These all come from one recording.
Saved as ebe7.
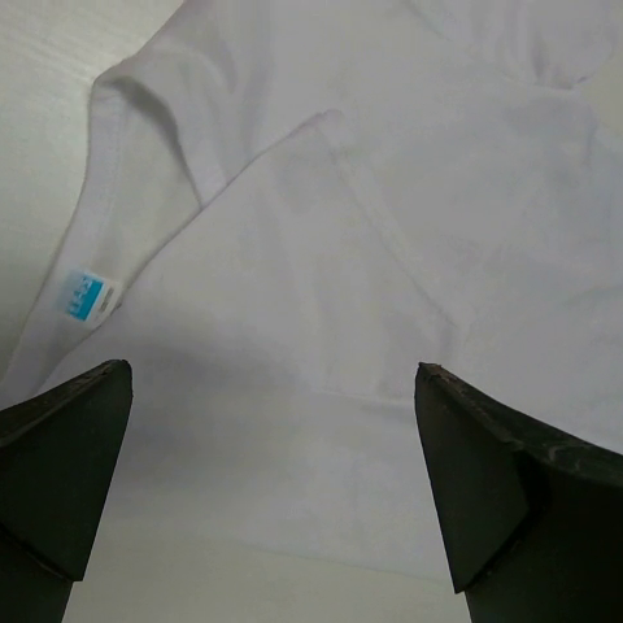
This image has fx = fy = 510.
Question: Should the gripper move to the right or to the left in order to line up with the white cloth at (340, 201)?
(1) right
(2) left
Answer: (1)

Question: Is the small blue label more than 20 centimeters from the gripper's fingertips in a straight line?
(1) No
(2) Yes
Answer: (1)

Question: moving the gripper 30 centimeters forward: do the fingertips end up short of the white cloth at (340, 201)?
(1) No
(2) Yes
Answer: (1)

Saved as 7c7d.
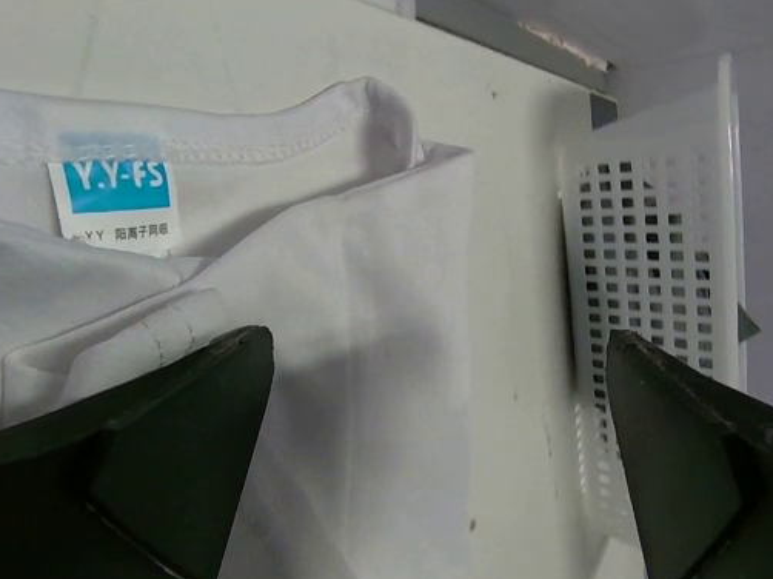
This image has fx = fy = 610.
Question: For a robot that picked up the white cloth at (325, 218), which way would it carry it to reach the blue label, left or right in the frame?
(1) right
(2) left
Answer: (2)

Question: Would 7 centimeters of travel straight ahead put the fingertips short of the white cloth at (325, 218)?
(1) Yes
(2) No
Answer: (2)

